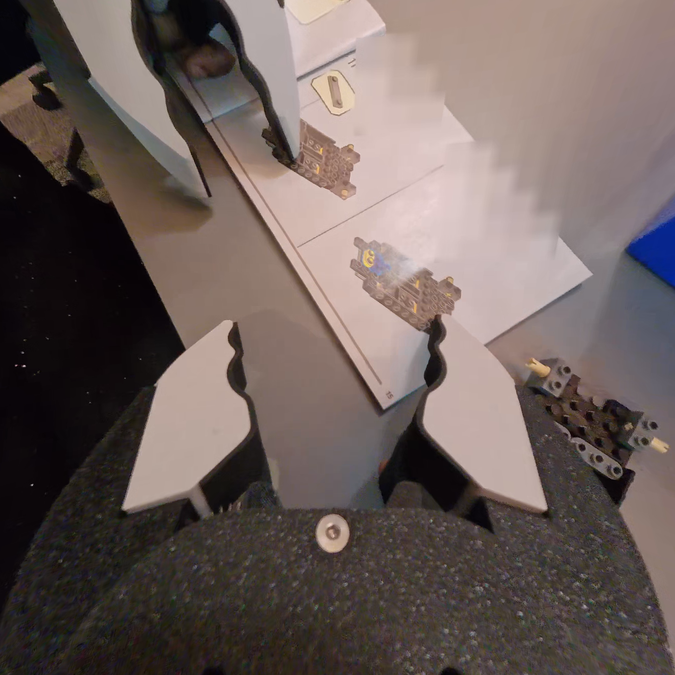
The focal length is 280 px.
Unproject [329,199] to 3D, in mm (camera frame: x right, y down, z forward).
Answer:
(-4, -77, 158)

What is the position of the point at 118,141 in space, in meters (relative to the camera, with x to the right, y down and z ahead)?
(-0.130, -0.116, 0.168)

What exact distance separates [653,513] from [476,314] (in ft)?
0.378

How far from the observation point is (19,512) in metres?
0.135

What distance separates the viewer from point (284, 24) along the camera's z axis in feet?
0.414

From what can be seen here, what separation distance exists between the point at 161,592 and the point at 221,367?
5.9cm

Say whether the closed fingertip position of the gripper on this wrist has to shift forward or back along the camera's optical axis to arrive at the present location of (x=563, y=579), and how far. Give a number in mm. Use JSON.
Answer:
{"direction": "back", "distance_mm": 97}

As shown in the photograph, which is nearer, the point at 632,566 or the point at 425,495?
the point at 632,566

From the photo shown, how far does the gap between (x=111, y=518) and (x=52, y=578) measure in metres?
0.010

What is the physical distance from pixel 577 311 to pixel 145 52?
0.229 metres

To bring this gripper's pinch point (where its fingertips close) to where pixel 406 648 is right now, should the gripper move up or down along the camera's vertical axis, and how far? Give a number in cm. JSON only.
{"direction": "down", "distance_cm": 5.2}

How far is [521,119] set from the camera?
0.168m

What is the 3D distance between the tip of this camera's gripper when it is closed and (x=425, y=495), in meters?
0.087

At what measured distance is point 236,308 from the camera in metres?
0.147

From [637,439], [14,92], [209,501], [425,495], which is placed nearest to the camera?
[209,501]

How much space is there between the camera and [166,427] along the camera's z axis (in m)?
0.073

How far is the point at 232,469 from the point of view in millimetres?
67

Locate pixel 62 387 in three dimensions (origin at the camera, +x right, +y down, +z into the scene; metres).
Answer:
(-0.141, 0.025, 0.145)

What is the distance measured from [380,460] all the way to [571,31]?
28.8cm

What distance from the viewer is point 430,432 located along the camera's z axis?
7.1cm

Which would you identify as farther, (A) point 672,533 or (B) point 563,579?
(A) point 672,533

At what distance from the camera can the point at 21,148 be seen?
18.3cm

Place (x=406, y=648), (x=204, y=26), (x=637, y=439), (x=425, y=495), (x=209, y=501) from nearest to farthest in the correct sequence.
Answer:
(x=406, y=648) < (x=209, y=501) < (x=425, y=495) < (x=637, y=439) < (x=204, y=26)

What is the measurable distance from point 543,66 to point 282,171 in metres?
0.176

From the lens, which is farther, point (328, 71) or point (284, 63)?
point (328, 71)

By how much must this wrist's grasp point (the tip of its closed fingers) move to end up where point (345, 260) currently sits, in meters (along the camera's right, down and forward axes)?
(0.005, -0.031, 0.007)

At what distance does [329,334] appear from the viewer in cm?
14.5
